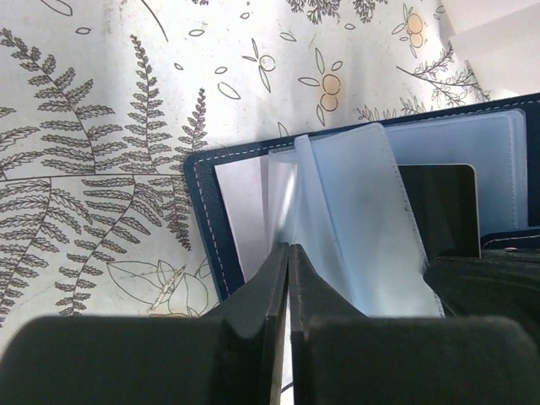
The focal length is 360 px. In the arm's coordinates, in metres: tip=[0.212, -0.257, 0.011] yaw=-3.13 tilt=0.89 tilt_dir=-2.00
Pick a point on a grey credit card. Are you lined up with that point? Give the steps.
Grey credit card: at (440, 185)
Going straight down, the gripper lands at: (279, 247)
Gap right in the image ≈ 0.044 m
Gap up in the image ≈ 0.028 m
Image right, in the arm's axes = (cos(yaw), sin(yaw)) = (cos(-3.13), sin(-3.13)) = (-1.000, -0.012)
Image up, in the arm's axes = (-sin(yaw), cos(yaw)) = (0.012, -1.000)
Move = gap right × image right + gap up × image up = 0.044 × (-1.000, -0.012) + 0.028 × (0.012, -1.000) = (-0.044, -0.029) m
New position = tip + move = (0.212, -0.257) + (-0.044, -0.029) = (0.168, -0.286) m
Length of the move = √((-0.044)² + (-0.029)²) = 0.053 m
Lined up (within 0.02 m)? 0.053 ≥ 0.02, so no
